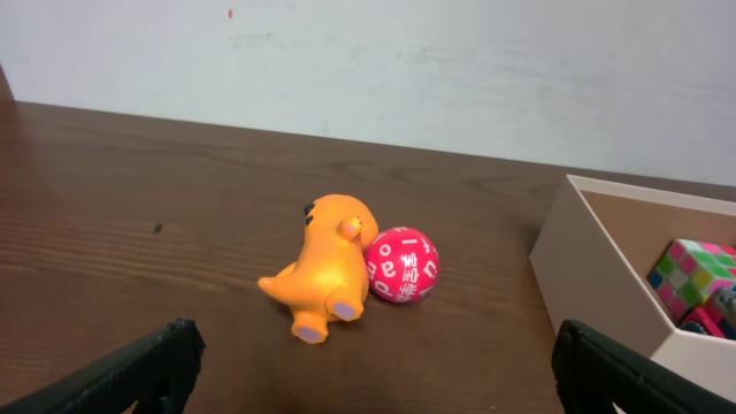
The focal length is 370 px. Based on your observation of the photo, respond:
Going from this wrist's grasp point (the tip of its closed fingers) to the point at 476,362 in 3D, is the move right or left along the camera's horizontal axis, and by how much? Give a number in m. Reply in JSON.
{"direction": "right", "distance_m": 0.081}

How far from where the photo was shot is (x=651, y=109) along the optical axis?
572 millimetres

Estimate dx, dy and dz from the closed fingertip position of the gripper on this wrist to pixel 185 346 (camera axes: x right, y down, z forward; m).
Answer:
(-0.044, 0.000, -0.005)

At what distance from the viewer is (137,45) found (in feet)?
1.77

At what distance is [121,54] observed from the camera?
21.57 inches

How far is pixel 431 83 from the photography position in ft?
1.83

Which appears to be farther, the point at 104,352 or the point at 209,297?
the point at 209,297

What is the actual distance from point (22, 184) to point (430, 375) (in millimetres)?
474

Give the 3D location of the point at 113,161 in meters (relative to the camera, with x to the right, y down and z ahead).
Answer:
(-0.329, -0.060, 0.471)

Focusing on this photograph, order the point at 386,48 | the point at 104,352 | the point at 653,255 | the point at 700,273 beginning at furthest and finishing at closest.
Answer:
the point at 386,48 → the point at 653,255 → the point at 700,273 → the point at 104,352

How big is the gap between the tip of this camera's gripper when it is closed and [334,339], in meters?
0.20

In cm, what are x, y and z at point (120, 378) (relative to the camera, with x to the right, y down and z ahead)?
(-4.7, 3.2, 6.9)

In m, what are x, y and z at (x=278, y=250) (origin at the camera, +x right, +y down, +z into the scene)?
(-0.091, 0.041, 0.367)

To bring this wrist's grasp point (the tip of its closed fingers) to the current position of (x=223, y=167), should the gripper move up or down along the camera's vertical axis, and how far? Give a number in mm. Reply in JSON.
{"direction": "up", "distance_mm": 88}

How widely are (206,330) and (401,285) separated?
152mm

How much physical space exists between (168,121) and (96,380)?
2.038 ft

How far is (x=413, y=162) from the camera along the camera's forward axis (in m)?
0.57

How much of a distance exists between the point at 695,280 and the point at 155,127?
69.3 cm

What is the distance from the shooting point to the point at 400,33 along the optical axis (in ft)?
1.71

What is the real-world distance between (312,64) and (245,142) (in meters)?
0.15

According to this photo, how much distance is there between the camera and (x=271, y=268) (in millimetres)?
344

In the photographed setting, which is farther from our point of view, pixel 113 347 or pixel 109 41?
pixel 109 41

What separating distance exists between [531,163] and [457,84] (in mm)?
189

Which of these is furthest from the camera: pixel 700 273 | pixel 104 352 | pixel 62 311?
pixel 700 273

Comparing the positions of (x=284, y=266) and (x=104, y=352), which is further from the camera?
(x=284, y=266)

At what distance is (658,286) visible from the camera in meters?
0.37

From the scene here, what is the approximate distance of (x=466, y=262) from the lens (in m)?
0.39
